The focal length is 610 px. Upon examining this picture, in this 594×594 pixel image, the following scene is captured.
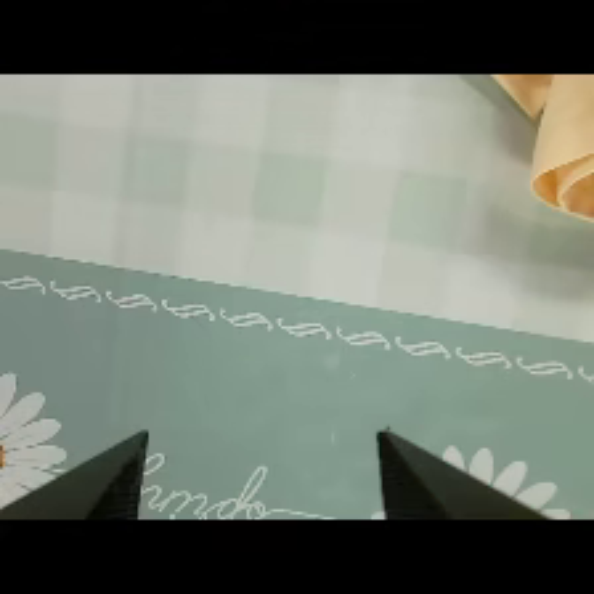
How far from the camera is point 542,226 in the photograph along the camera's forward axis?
352mm

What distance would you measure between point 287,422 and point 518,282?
16.2cm

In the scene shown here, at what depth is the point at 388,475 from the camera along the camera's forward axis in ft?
0.61

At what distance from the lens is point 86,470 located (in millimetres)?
158

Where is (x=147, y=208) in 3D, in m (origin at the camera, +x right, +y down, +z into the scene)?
(-0.067, -0.074, 0.369)

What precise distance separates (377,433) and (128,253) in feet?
0.62

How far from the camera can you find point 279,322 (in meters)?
0.37

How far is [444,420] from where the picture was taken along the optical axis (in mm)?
375

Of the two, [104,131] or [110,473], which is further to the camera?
[104,131]

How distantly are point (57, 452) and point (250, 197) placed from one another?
8.11 inches

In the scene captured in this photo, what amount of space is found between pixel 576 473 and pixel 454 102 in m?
0.23

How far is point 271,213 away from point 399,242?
3.05 inches

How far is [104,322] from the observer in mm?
382

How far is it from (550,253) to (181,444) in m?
0.25

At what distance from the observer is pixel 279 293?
371mm

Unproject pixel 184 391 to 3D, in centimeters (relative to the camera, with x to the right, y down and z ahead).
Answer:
(-4.7, 3.9, 38.5)

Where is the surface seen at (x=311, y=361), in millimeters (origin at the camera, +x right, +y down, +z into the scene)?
(33, 20, 376)

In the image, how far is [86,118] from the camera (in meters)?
0.36

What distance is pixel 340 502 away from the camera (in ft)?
1.27

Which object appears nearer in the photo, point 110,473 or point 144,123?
point 110,473

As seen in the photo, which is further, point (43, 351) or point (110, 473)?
point (43, 351)
